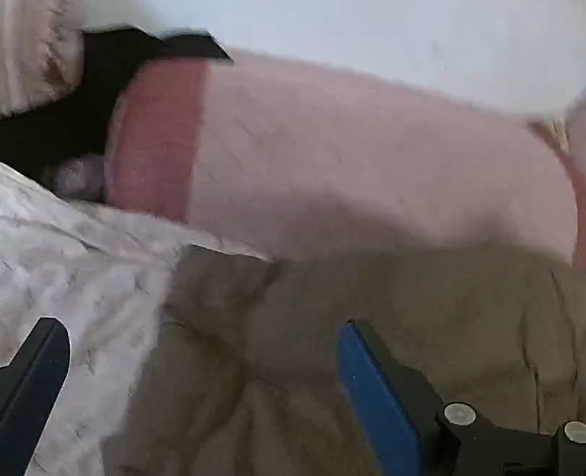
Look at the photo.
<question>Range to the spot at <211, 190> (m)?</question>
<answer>0.499</answer>
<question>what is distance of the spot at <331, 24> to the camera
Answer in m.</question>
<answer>0.685</answer>
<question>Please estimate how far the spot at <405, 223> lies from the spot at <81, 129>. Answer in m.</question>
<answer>0.432</answer>
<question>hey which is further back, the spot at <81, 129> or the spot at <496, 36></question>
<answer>spot at <496, 36></answer>
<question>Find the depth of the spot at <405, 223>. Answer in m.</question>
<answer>0.554</answer>
